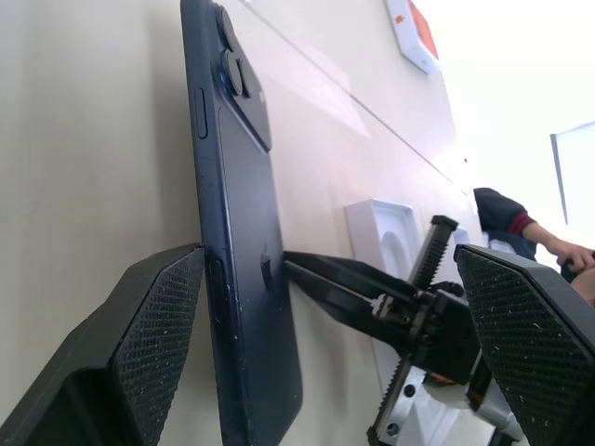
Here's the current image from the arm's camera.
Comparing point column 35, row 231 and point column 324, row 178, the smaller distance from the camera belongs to point column 35, row 231.
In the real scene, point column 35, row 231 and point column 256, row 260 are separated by 66 mm, point to point.
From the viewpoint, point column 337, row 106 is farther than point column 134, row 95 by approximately 166 mm.
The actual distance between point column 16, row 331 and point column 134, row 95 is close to 93 mm.
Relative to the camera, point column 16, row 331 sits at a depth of 96 mm.
